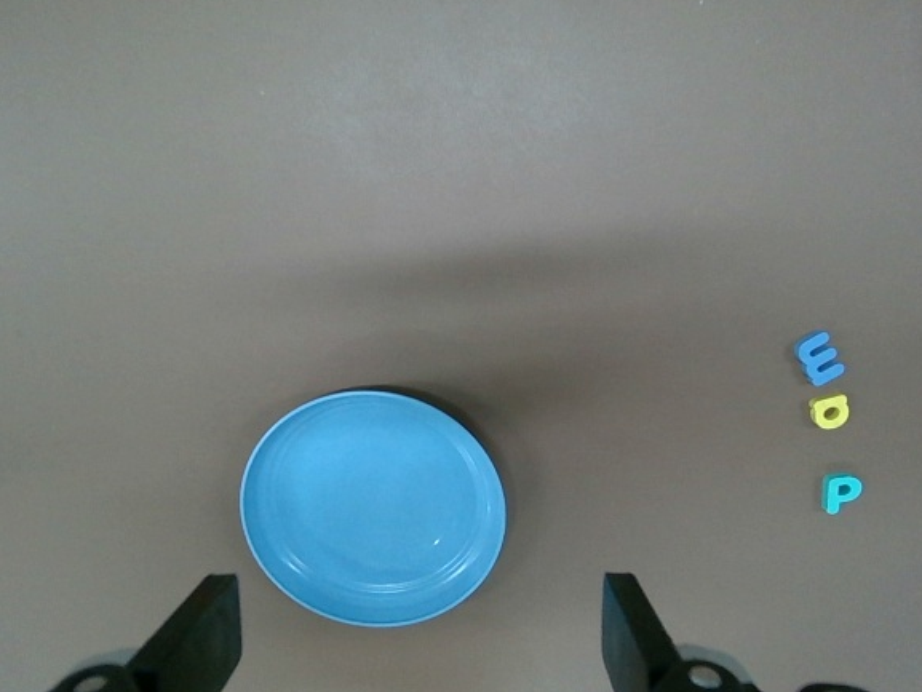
Operator: How far is the blue plate at (373,507) from the end effector fingertips?
Robot: 325mm
